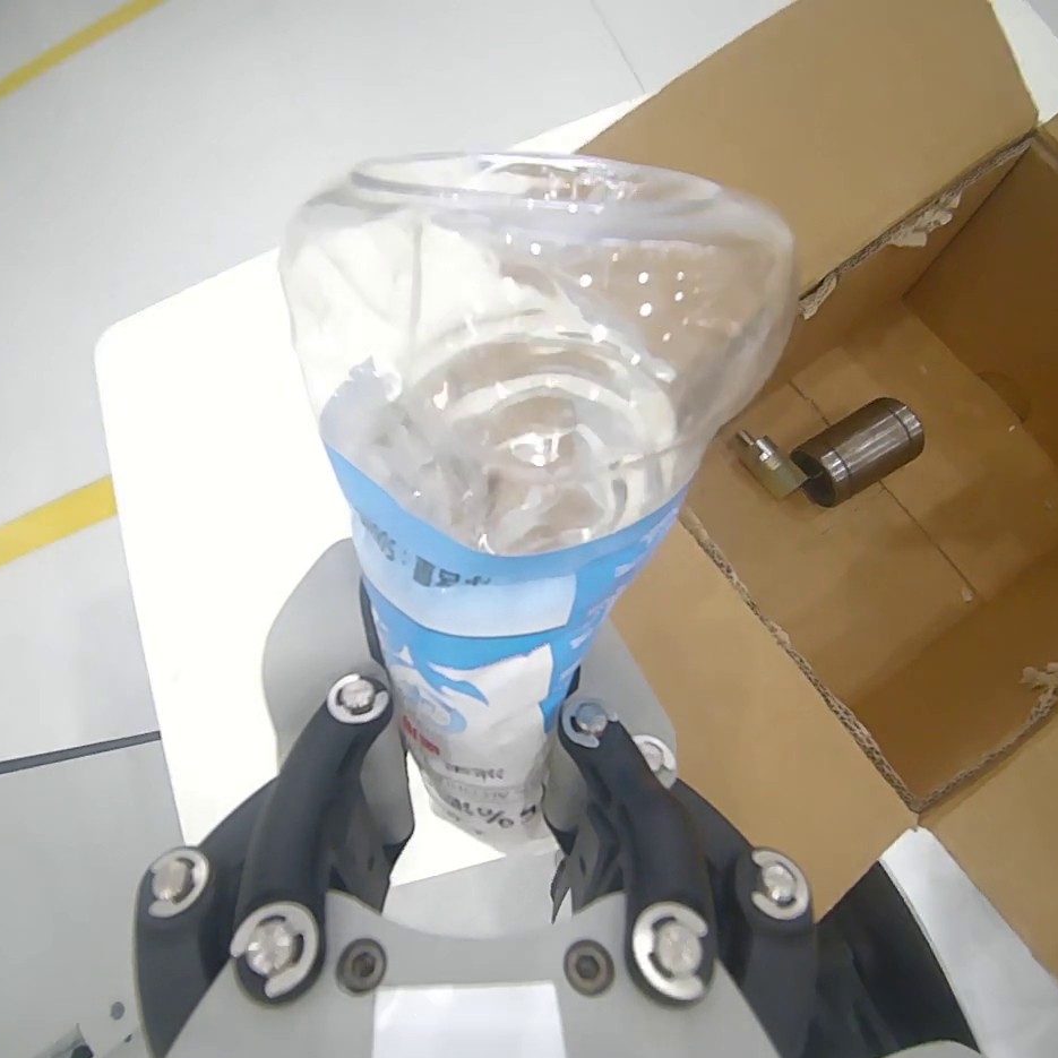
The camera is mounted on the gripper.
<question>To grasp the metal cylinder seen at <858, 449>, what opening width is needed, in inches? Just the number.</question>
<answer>1.9</answer>
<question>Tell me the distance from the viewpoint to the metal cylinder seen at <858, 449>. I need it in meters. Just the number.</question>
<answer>0.361</answer>
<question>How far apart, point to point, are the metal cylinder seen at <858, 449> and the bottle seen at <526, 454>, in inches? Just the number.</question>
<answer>15.2</answer>
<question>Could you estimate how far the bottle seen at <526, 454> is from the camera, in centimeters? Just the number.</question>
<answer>7.5</answer>
